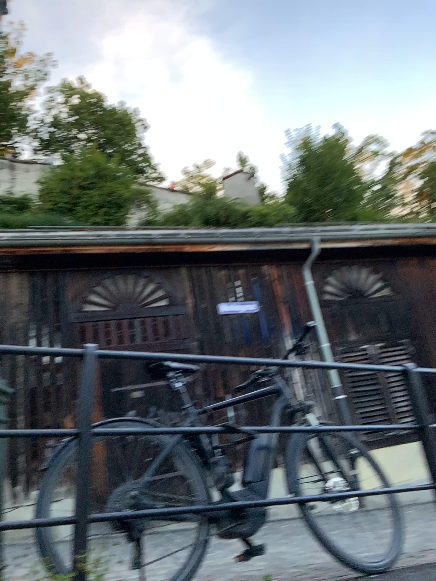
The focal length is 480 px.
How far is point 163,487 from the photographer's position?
2.02 m

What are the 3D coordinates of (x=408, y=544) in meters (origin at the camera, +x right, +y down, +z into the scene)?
(0.98, 1.33, 2.47)

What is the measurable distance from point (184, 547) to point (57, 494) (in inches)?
22.9

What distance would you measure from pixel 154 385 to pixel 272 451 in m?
0.66

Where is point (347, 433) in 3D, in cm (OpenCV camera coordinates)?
(64, 74, 238)

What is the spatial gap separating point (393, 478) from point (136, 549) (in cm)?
148

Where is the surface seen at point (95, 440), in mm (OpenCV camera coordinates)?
(-491, 630, 1953)

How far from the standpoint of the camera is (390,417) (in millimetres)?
2650

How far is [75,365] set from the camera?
1920 millimetres

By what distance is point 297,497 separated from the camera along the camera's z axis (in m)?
2.24

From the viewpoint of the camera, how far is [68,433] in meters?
1.80

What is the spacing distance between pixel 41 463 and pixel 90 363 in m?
0.41

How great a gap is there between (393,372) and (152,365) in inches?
55.4

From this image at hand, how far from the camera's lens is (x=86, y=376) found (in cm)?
193

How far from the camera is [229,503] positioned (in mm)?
2078

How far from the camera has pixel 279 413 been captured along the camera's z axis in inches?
99.4

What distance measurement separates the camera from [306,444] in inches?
91.5
